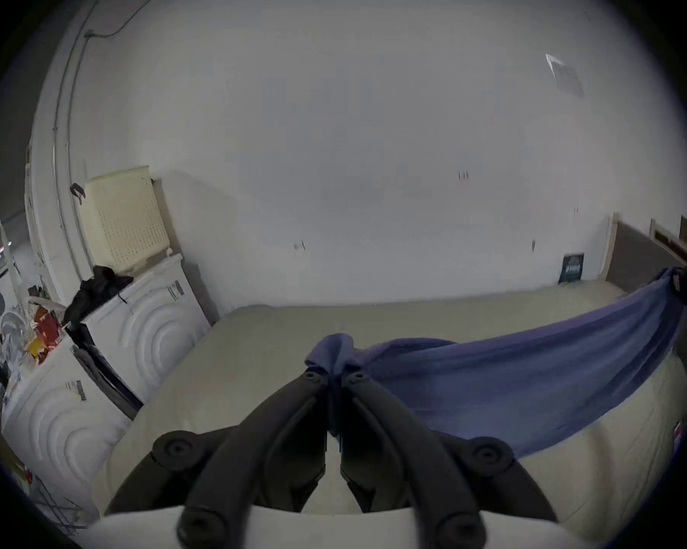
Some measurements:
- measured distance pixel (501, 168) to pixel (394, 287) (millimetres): 626
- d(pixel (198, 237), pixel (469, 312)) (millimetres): 1234
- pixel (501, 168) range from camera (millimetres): 579
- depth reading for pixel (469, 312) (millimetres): 688
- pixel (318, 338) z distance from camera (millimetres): 716
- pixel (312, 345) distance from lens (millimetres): 688
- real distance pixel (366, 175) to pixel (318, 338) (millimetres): 582
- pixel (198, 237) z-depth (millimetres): 909
